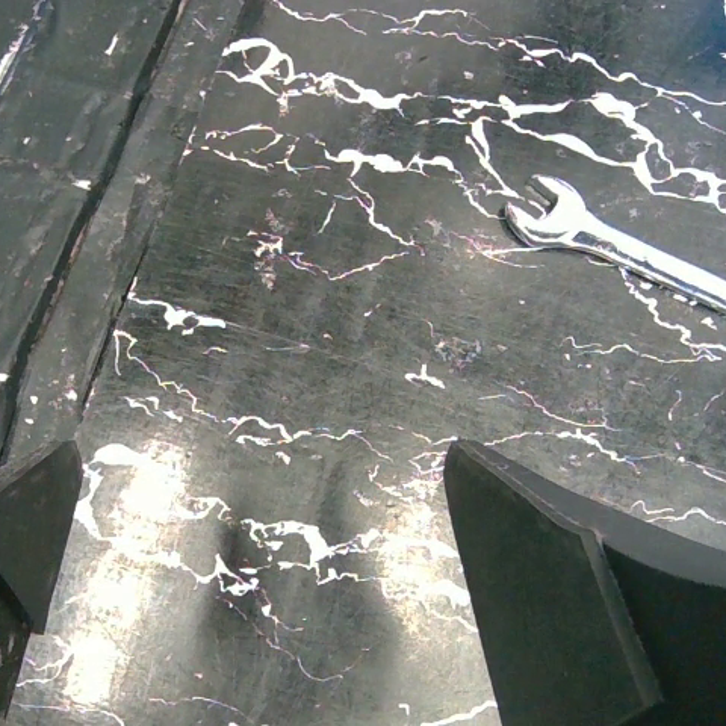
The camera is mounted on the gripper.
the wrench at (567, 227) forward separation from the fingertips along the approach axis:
148mm
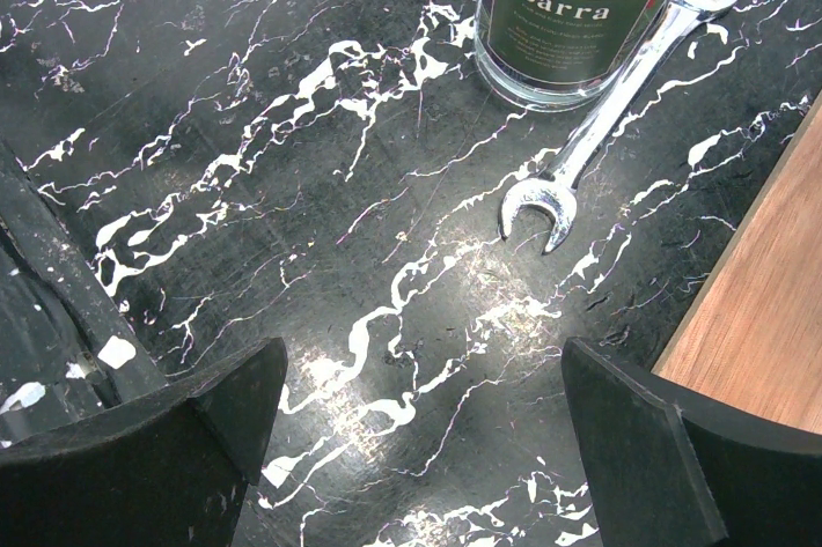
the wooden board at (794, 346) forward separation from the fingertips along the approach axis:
65mm
